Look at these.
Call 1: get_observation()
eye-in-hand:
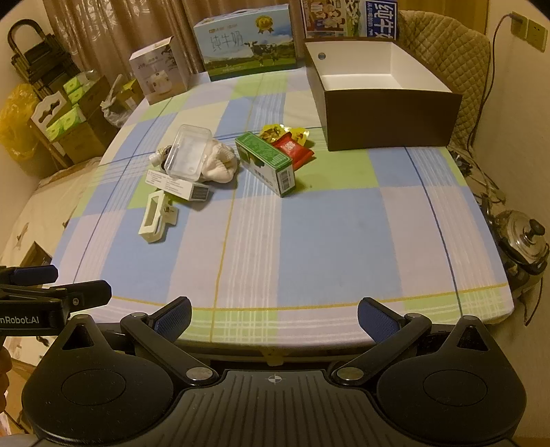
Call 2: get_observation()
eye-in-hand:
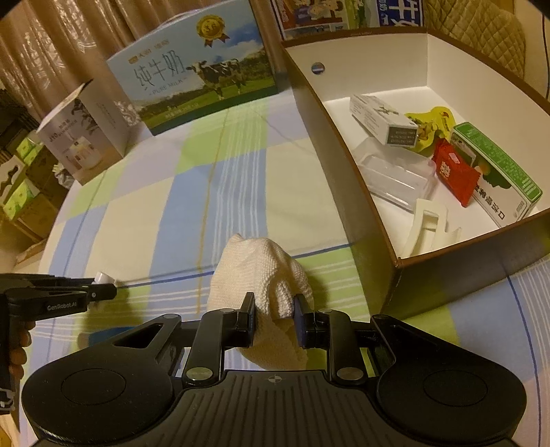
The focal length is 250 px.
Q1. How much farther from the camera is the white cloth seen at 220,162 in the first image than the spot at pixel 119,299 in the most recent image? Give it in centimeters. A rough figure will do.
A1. 12 centimeters

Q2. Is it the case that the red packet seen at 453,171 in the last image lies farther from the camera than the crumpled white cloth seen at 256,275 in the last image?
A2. Yes

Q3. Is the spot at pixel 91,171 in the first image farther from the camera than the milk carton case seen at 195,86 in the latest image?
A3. Yes

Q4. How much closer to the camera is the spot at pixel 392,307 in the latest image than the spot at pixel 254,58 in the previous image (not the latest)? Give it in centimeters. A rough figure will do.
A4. 48 centimeters

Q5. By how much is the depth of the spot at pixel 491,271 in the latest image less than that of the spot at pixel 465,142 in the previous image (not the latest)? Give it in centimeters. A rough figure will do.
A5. 67 centimeters

